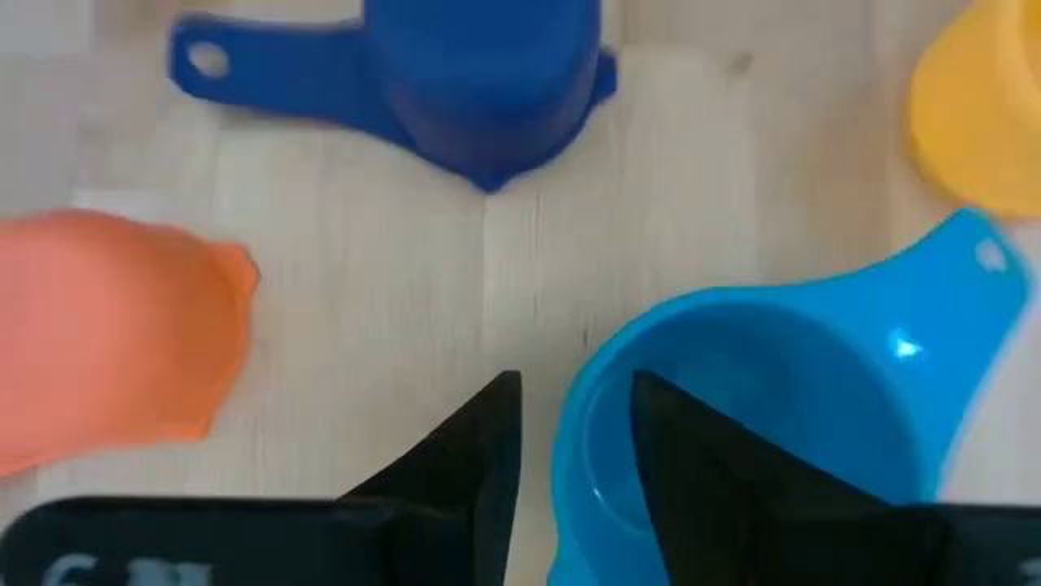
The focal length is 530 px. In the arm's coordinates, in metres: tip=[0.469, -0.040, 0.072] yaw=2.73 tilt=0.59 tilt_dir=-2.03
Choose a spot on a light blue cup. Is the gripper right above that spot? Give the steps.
Light blue cup: pixel (765, 415)
Going straight down, the gripper lands at: (570, 393)
Error right in the picture: about 0.058 m
Error up in the picture: about -0.004 m
Picture right, in the arm's axes = (cos(yaw), sin(yaw)) = (cos(2.73), sin(2.73)) = (-0.916, 0.400)
Picture up, in the arm's axes = (-sin(yaw), cos(yaw)) = (-0.400, -0.916)
Move = error right * picture right + error up * picture up = 0.058 * (-0.916, 0.400) + (-0.004) * (-0.400, -0.916) = (-0.052, 0.027) m
Target = tip + move = (0.469, -0.040) + (-0.052, 0.027) = (0.417, -0.013) m
Distance to move = sqrt((-0.052)^2 + 0.027^2) = 0.059 m
Lined up (within 0.02 m)? 0.059 >= 0.02, so no
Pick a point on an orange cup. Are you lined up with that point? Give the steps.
Orange cup: pixel (106, 350)
Going straight down, the gripper lands at: (570, 393)
Error right in the picture: about -0.116 m
Error up in the picture: about 0.011 m
Picture right, in the arm's axes = (cos(yaw), sin(yaw)) = (cos(2.73), sin(2.73)) = (-0.916, 0.400)
Picture up, in the arm's axes = (-sin(yaw), cos(yaw)) = (-0.400, -0.916)
Move = error right * picture right + error up * picture up = -0.116 * (-0.916, 0.400) + 0.011 * (-0.400, -0.916) = (0.102, -0.056) m
Target = tip + move = (0.469, -0.040) + (0.102, -0.056) = (0.571, -0.096) m
Distance to move = sqrt(0.102^2 + (-0.056)^2) = 0.116 m
Lined up (within 0.02 m)? 0.116 >= 0.02, so no
